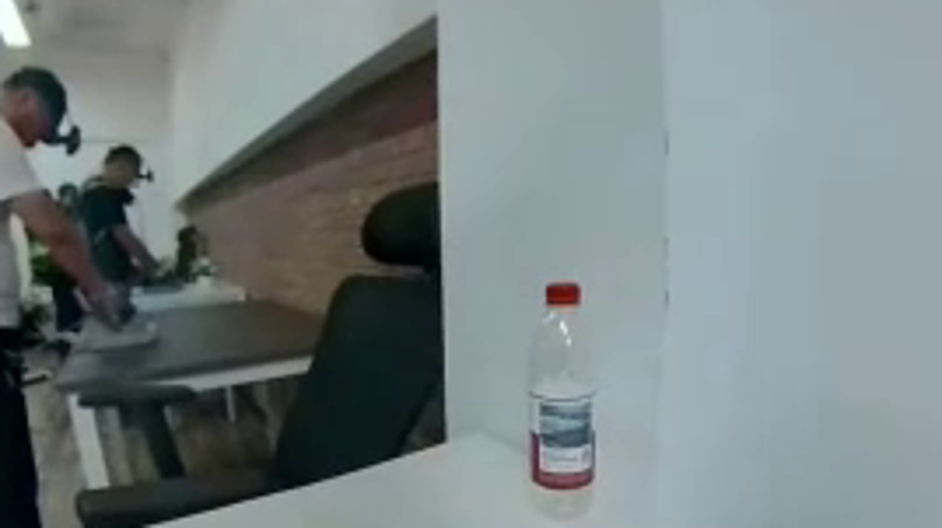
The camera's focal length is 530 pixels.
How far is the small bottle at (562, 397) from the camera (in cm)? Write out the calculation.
True size: about 20.8 cm
Edges: (562, 284), (562, 515)
Size in pixels = 515 - 284 = 231 px
Depth = focal length * true size / size in pixels = 530 * 20.8 / 231 = 47.7 cm
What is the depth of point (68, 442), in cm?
244.7
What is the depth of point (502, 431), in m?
0.677
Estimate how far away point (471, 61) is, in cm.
68.0
